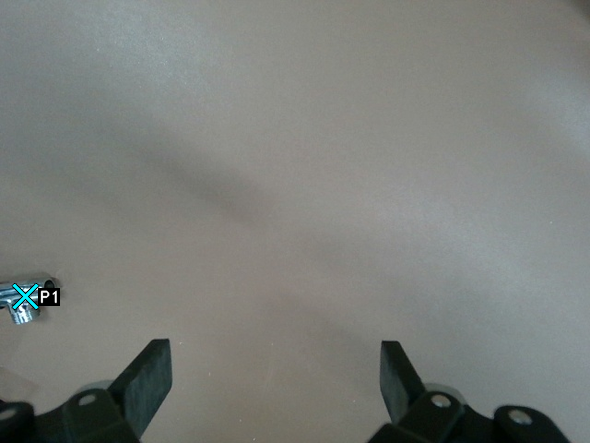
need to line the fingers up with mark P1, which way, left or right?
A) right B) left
B
